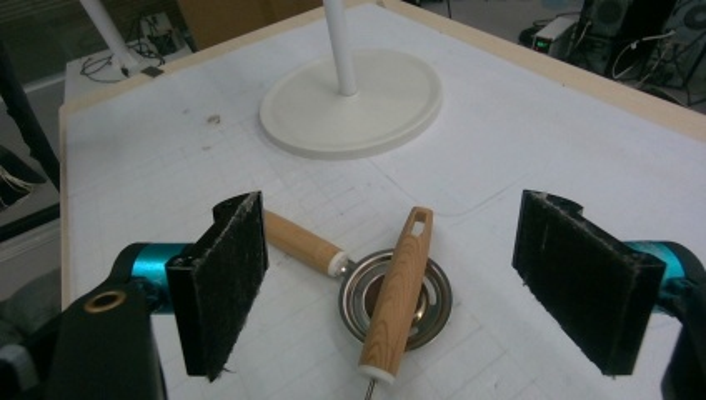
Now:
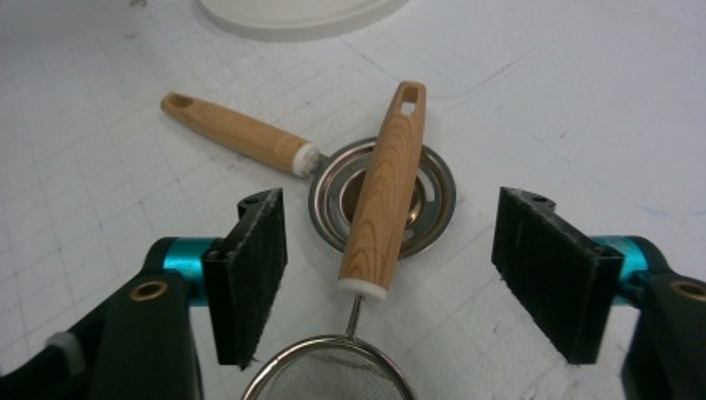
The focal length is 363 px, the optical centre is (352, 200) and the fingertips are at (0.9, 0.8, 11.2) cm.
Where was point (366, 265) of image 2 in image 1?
[379, 355]
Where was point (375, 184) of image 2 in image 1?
[389, 291]
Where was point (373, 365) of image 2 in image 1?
out of view
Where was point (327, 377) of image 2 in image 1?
out of view
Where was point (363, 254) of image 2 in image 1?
[378, 346]
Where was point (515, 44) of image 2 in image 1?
[508, 172]
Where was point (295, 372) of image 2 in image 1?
out of view
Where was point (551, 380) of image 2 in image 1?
out of view
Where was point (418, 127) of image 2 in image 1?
[425, 245]
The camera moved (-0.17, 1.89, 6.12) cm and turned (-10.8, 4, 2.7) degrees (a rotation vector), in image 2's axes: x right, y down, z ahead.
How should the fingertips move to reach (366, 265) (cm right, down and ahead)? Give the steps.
Match in image 1: (379, 355)
Lens distortion: small, but the shift is too small to rely on once the turn is undone
Depth ≈ 13.9 cm
Right of the camera = (x − centre x) × depth ÷ focal length = (366 − 352) × 13.9 ÷ 363 = 0.5 cm
Down from the camera = (y − centre y) × depth ÷ focal length = (265 − 200) × 13.9 ÷ 363 = 2.5 cm
Offset = (right, down, depth) − fingertips = (0.5, 2.5, 13.9) − (0.9, 0.8, 11.2) = (-0.4, 1.7, 2.7) cm
Between the fingers? no
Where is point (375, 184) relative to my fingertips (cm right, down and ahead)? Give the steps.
Match in image 1: (389, 291)
Lens distortion: small
Corrected for the turn = (389, 291) rotated by (10.8, -4, -2.7) degrees = (365, 219)
Disparity in y = 219 − 184 = 35 px
Pixels from centre = 219 − 200 = 19 px
Depth = (focal length × move down − pixels from centre × move ahead) ÷ disparity = (363 × 1.89 − 19 × 6.12) ÷ 35 = (686.07 − 116.28) ÷ 35 = 569.79 ÷ 35 = 16.3 cm
Right of the camera = (x − centre x) × depth ÷ focal length = (375 − 352) × 16.3 ÷ 363 = 1.0 cm
Down from the camera = (y − centre y) × depth ÷ focal length = (184 − 200) × 16.3 ÷ 363 = -0.7 cm
Offset = (right, down, depth) − fingertips = (1.0, -0.7, 16.3) − (0.9, 0.8, 11.2) = (0.1, -1.5, 5.1) cm
Between the fingers? no
